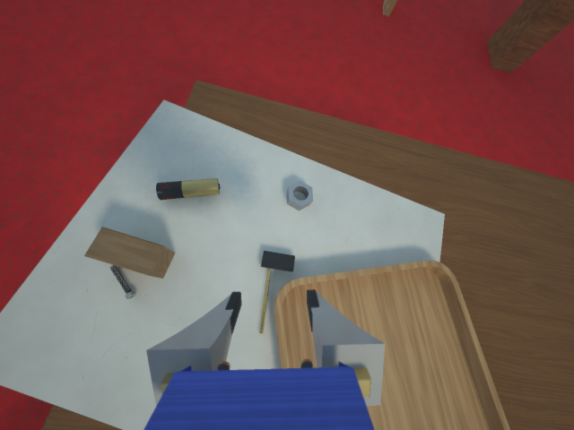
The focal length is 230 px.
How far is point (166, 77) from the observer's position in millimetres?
1123

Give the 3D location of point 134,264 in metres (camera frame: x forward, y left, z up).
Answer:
(0.220, 0.145, -0.047)

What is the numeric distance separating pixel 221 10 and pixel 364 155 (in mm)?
1551

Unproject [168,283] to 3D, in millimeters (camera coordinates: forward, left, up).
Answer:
(258, 132, -76)

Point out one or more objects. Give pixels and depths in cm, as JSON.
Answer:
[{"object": "nut", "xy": [302, 190], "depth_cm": 31.4}, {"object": "battery", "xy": [187, 188], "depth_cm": 27.6}, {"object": "tray", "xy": [414, 337], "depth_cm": 27.8}, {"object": "bolt", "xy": [123, 282], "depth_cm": 24.5}, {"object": "block", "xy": [278, 261], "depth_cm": 27.6}]

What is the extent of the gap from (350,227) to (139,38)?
4.962 feet

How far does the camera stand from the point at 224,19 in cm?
132.0

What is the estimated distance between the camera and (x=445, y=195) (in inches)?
14.23

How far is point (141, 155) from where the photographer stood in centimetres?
30.2

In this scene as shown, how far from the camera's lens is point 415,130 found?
4.174ft

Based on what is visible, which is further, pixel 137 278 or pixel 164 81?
pixel 164 81

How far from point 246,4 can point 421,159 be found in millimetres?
1618

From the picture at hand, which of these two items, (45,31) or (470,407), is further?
(45,31)

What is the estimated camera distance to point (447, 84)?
1444mm

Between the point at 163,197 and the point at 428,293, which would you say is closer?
the point at 163,197

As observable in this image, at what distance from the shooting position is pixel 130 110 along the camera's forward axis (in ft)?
3.390

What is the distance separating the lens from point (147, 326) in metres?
0.242

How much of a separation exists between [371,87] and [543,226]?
3.998 ft
